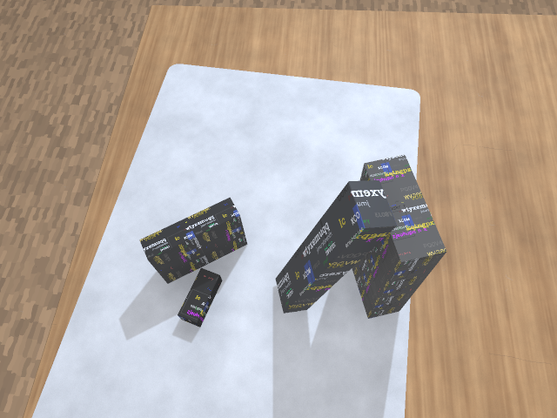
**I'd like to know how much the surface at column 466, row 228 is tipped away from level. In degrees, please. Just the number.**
0

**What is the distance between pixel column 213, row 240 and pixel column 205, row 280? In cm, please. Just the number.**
4.8

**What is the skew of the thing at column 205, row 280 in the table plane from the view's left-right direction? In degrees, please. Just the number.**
68

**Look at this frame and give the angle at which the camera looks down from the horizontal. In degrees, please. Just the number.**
63

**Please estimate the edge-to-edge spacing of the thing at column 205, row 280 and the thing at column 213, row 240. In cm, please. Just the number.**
0.9

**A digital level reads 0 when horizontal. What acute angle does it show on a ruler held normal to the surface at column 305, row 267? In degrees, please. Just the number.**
19

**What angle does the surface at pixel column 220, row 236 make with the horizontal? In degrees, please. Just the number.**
90

